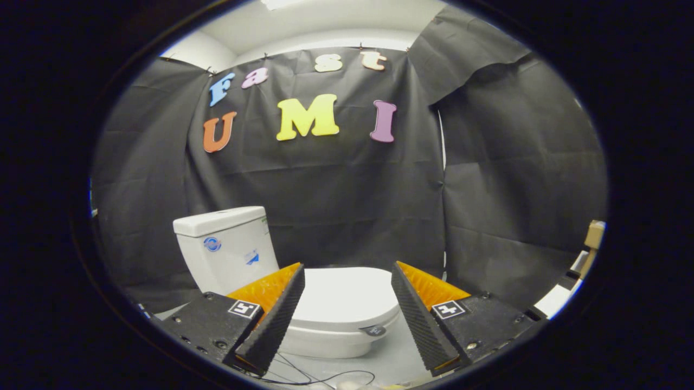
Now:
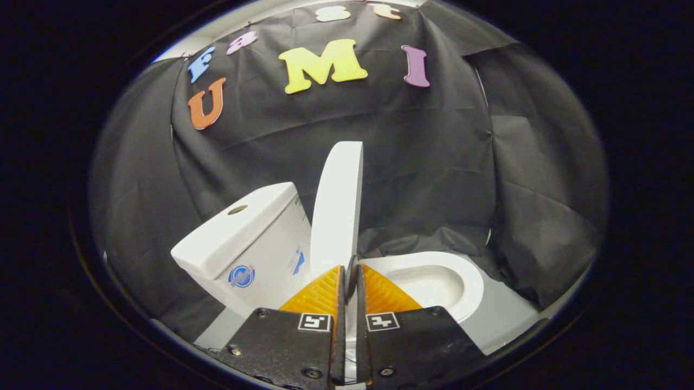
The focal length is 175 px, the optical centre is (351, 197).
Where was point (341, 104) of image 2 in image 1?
[317, 156]
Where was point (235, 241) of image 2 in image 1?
[214, 225]
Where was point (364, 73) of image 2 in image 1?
[336, 130]
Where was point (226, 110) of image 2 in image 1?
[232, 142]
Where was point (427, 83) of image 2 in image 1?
[391, 138]
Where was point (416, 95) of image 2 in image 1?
[380, 150]
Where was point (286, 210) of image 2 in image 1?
[253, 221]
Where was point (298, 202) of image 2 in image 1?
[264, 221]
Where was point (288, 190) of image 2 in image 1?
[259, 210]
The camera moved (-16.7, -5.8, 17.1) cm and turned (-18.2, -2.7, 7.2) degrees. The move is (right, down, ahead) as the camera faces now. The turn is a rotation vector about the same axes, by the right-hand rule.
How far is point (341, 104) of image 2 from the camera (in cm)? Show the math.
Match in image 1: (317, 156)
Lens distortion: too large to triangulate
Depth by eye ≈ 70.4 cm
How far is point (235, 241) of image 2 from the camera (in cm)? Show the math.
Match in image 1: (214, 225)
Lens distortion: too large to triangulate
Depth by eye ≈ 19.6 cm
